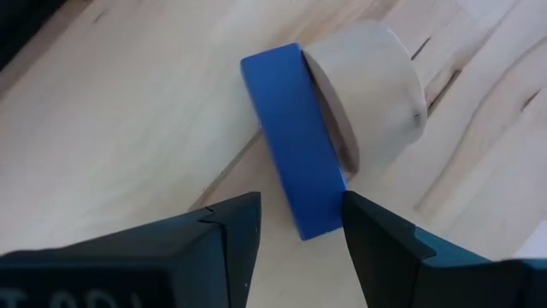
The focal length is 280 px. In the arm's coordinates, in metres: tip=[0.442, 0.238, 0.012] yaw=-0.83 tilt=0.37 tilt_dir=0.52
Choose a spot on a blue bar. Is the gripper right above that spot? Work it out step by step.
Blue bar: at (295, 140)
Spot straight below the gripper: (301, 205)
Gap right in the picture ~ -0.003 m
Gap up in the picture ~ 0.025 m
Picture right, in the arm's axes = (cos(yaw), sin(yaw)) = (cos(-0.83), sin(-0.83)) = (0.675, -0.738)
Picture up, in the arm's axes = (-sin(yaw), cos(yaw)) = (0.738, 0.675)
Move = gap right * picture right + gap up * picture up = -0.003 * (0.675, -0.738) + 0.025 * (0.738, 0.675) = (0.016, 0.019) m
Target = tip + move = (0.442, 0.238) + (0.016, 0.019) = (0.458, 0.257) m
Length of the move = sqrt(0.016**2 + 0.019**2) = 0.025 m
Lined up (within 0.02 m)? 0.025 >= 0.02, so no
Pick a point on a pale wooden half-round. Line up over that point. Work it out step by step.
Pale wooden half-round: at (373, 85)
Spot straight below the gripper: (301, 205)
Gap right in the picture ~ 0.023 m
Gap up in the picture ~ 0.043 m
Picture right, in the arm's axes = (cos(yaw), sin(yaw)) = (cos(-0.83), sin(-0.83)) = (0.675, -0.738)
Picture up, in the arm's axes = (-sin(yaw), cos(yaw)) = (0.738, 0.675)
Move = gap right * picture right + gap up * picture up = 0.023 * (0.675, -0.738) + 0.043 * (0.738, 0.675) = (0.047, 0.012) m
Target = tip + move = (0.442, 0.238) + (0.047, 0.012) = (0.489, 0.250) m
Length of the move = sqrt(0.047**2 + 0.012**2) = 0.049 m
Lined up already (within 0.02 m)? 0.049 >= 0.02, so no
